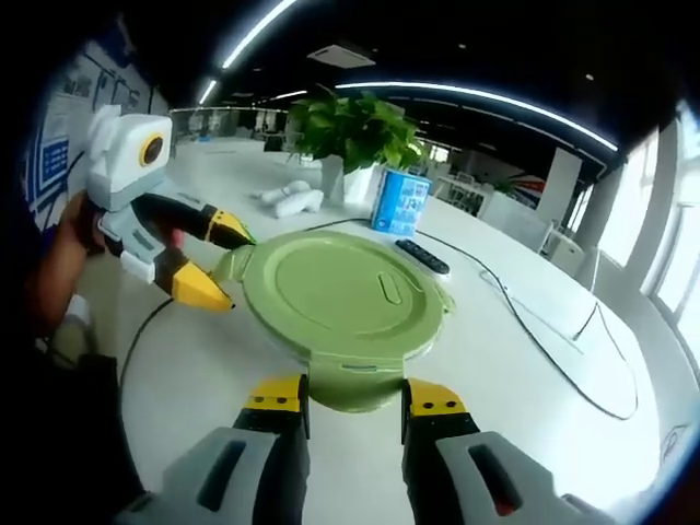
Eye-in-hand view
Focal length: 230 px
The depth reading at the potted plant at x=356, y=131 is 47.4 centimetres.
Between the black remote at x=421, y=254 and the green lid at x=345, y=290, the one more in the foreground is the green lid.
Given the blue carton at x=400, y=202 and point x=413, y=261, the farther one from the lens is the blue carton at x=400, y=202.
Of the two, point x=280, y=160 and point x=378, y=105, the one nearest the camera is point x=378, y=105.
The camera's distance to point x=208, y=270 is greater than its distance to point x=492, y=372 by 3.6 centimetres.
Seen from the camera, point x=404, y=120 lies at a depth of 48.4 centimetres.
